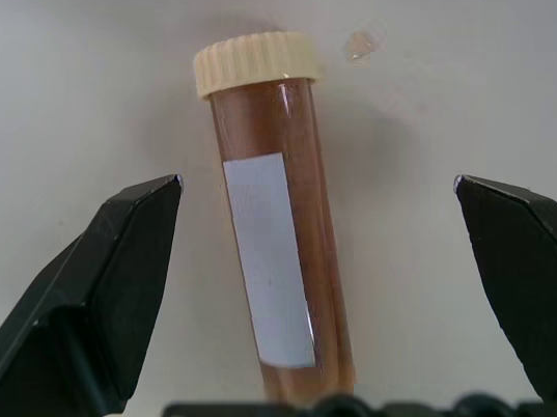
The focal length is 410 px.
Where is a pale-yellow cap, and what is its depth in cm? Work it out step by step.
Position in the image: (270, 56)
Edge pixels: (195, 71), (314, 52)
Apparent span = sqrt((314 - 195)^2 + (71 - 52)^2) = 121 px
Physical span ≈ 3.5 cm
Depth = focal length * physical span / apparent span = 410 * 3.5 / 121 = 11.9 cm
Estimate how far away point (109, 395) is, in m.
0.07
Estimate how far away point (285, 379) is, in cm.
12.0
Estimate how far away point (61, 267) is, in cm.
6.4
